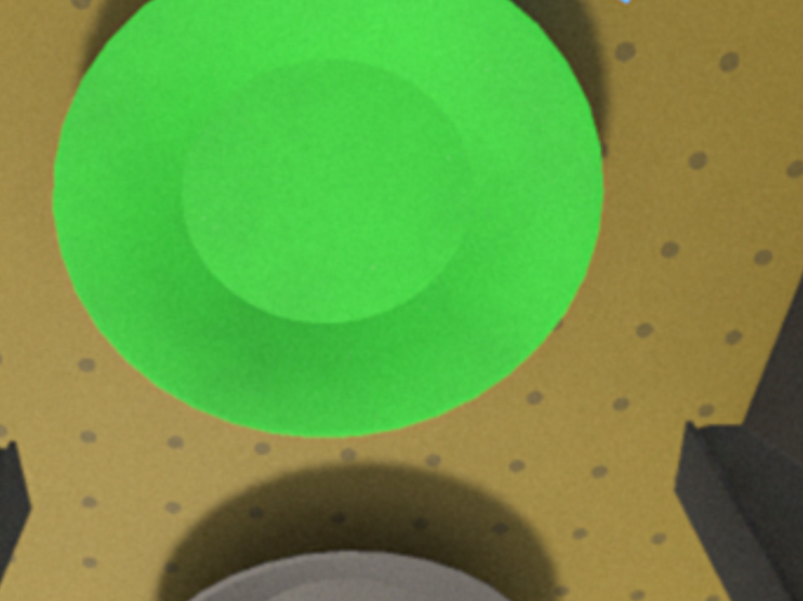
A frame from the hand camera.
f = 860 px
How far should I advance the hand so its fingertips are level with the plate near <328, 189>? 14.9 cm
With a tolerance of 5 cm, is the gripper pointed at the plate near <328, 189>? Yes
